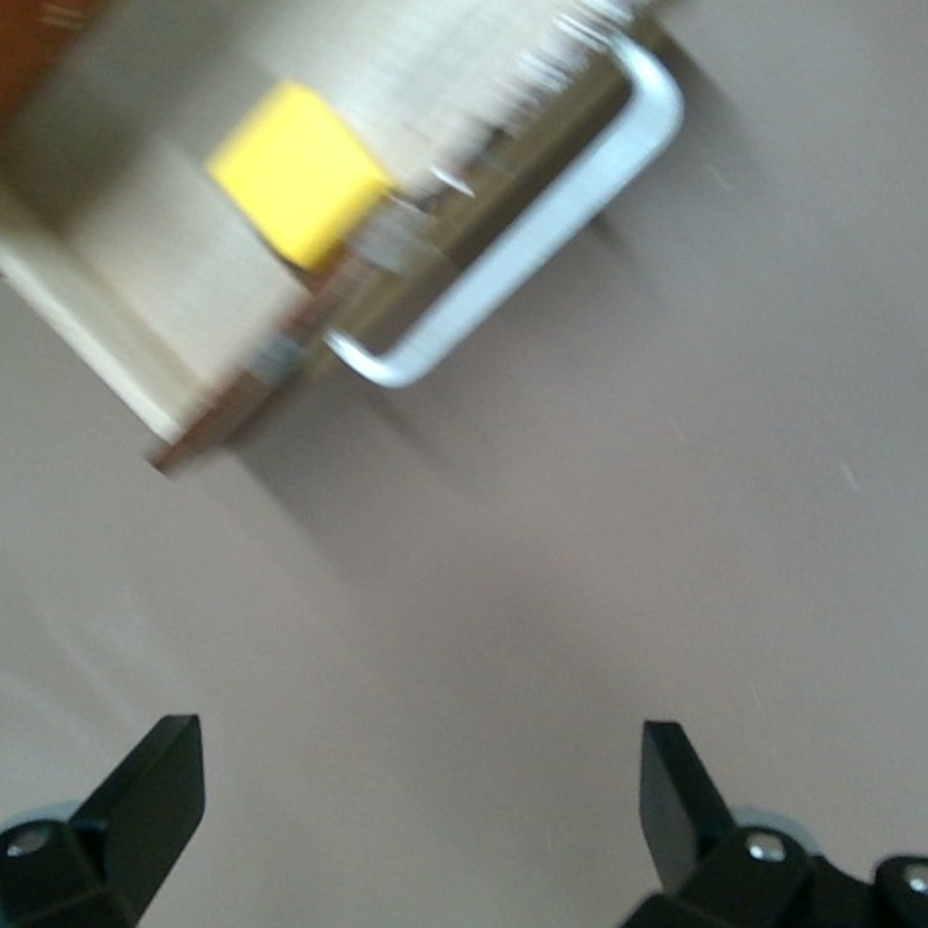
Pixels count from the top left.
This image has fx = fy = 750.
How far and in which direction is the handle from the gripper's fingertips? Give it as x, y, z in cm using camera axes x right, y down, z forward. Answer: [7.5, -19.2, 12.6]
